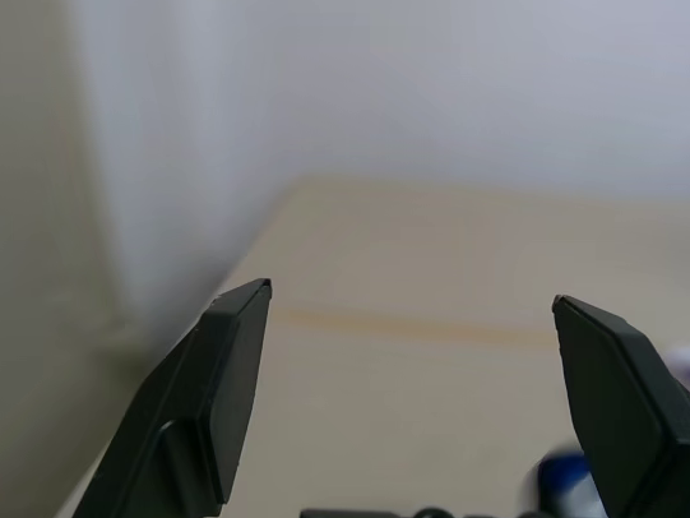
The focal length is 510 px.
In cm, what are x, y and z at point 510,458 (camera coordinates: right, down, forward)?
(13.2, 15.9, 38.8)

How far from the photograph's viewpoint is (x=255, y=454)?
15.43 inches

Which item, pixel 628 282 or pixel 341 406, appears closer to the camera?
pixel 341 406

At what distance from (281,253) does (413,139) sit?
42.6 centimetres

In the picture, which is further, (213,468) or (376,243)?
(376,243)

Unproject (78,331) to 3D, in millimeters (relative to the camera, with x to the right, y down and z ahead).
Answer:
(-488, 133, 939)

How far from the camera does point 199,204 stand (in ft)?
3.671

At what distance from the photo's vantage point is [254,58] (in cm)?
97.1

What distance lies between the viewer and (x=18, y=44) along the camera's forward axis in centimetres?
76.2

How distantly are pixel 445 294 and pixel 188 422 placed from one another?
568 mm

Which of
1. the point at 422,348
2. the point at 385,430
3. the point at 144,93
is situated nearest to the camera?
the point at 385,430

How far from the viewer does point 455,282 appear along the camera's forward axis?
656mm

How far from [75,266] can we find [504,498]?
841 mm

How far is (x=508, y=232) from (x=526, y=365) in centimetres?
37.5

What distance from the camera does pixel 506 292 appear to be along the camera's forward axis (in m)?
0.632

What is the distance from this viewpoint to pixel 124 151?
96.3 cm

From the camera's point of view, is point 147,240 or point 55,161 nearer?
point 55,161

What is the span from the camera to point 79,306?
3.078ft

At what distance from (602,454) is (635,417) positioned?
1.6 centimetres

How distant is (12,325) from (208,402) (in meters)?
0.861

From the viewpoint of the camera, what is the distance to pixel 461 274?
2.218 ft

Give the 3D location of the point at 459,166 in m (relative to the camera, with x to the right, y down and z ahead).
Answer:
(0.232, -0.187, 1.019)

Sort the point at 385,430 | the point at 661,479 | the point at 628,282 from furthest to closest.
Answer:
the point at 628,282
the point at 385,430
the point at 661,479
